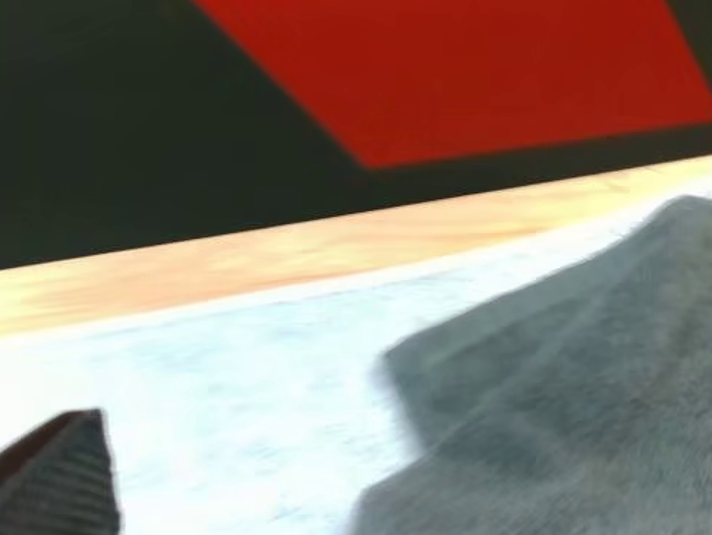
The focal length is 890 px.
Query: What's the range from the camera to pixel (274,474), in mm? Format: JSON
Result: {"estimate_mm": 319}
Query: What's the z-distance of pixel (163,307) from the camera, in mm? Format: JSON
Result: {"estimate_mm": 367}
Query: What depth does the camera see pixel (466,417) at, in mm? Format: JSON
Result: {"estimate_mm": 307}
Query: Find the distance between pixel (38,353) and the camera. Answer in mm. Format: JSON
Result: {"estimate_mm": 366}
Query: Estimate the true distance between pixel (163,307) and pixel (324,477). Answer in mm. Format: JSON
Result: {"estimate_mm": 103}
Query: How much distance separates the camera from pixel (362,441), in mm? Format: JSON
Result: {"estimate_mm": 319}
